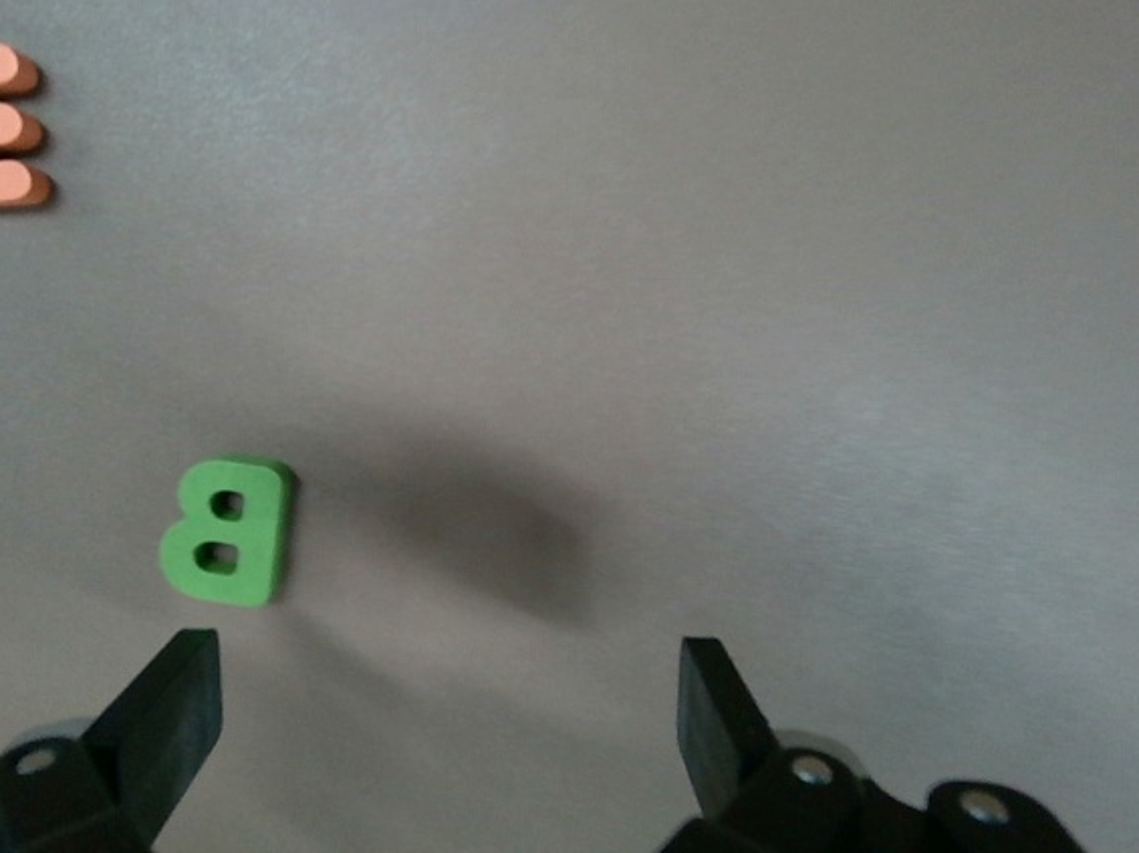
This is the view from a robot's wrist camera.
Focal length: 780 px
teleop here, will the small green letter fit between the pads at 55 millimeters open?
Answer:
Yes
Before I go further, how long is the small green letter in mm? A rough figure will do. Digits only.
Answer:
32
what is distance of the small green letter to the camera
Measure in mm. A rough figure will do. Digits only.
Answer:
175
